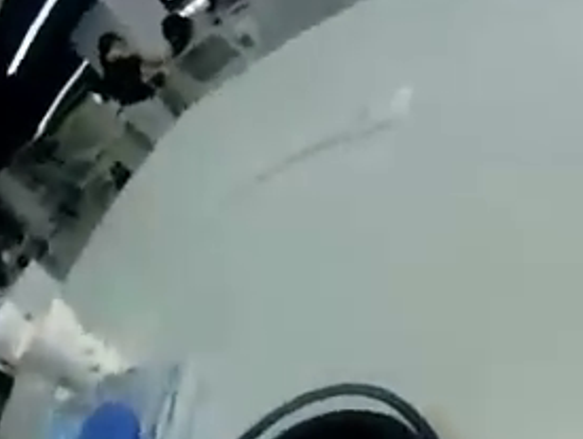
Looking at this photo, what's the depth of the point at (516, 174) in cm? Leave out the unit.
Answer: 20.8
Looking at this photo, what's the depth of the point at (528, 117) in cm? Leave out the unit.
Answer: 23.5
Looking at this photo, what's the depth of the point at (458, 399) in cm? Leave out the unit.
Answer: 14.4
Looking at this photo, what's the depth of the point at (249, 300) in cm? Leave out the unit.
Answer: 28.8
Looking at this photo, what's the depth of the point at (308, 206) in cm? Leave out the unit.
Answer: 32.3
Looking at this photo, what's the depth of the point at (270, 198) in cm? Leave out the unit.
Answer: 37.8
distance camera the point at (132, 242)
In cm, please. Leave out the unit.
Answer: 60.9
